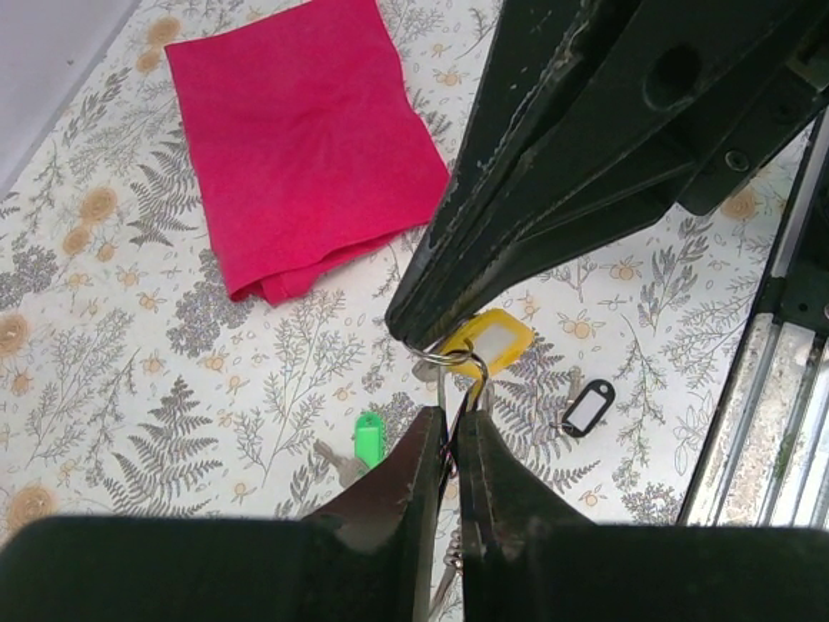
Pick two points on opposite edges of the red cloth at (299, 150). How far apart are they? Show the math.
True size ≈ 20.7 cm
Edge pixels: (200, 181), (415, 114)
Size in the image = √((415 − 200)² + (181 − 114)²) = 225 px
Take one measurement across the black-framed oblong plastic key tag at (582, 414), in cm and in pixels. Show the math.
True size ≈ 4.9 cm
Edge pixels: (567, 434), (608, 383)
Size in the image = √((608 − 567)² + (434 − 383)²) = 65 px
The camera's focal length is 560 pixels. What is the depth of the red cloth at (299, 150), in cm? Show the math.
Distance from the camera = focal length × true size ÷ size in the image = 560 × 20.7 ÷ 225 = 51.5 cm
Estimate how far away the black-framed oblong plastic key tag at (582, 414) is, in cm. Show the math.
Distance from the camera = focal length × true size ÷ size in the image = 560 × 4.9 ÷ 65 = 42.2 cm
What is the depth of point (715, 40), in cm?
8.1
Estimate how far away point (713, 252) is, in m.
0.42
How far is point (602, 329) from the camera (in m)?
0.42
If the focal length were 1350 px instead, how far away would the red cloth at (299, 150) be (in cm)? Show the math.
Distance from the camera = focal length × true size ÷ size in the image = 1350 × 20.7 ÷ 225 = 124.2 cm
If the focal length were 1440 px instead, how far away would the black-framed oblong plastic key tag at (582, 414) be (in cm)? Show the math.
Distance from the camera = focal length × true size ÷ size in the image = 1440 × 4.9 ÷ 65 = 108.6 cm
